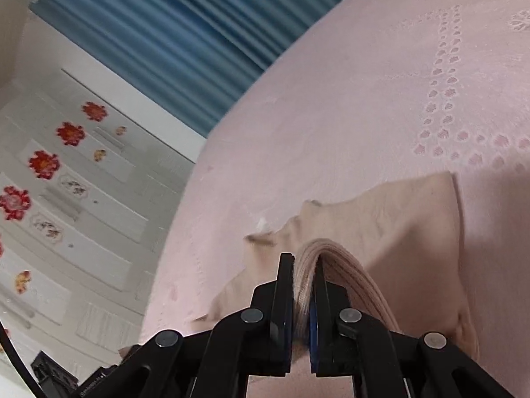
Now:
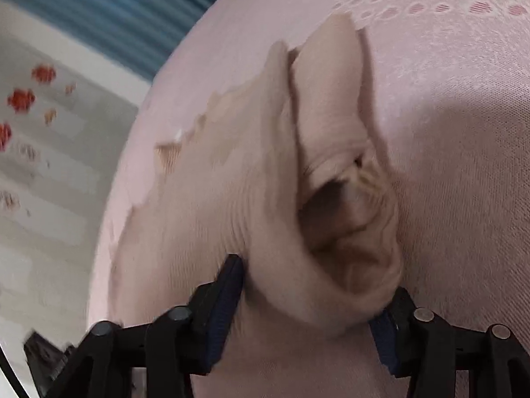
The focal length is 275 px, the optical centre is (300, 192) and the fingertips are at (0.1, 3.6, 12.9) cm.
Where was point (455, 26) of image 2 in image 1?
[529, 193]
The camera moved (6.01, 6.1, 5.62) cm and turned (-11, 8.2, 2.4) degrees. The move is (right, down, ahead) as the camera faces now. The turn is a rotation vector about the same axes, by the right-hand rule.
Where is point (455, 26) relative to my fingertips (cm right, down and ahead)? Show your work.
Match in image 1: (529, 193)
Lens distortion: too large to triangulate
Depth ≈ 12.4 cm
Right of the camera ≈ 9.4 cm
Down from the camera ≈ -10.0 cm
From the fingertips = (right, down, depth) - fingertips = (9.4, -10.0, 12.4) - (0.1, 3.6, 12.9) = (9.3, -13.6, -0.5) cm
Between the fingers? no
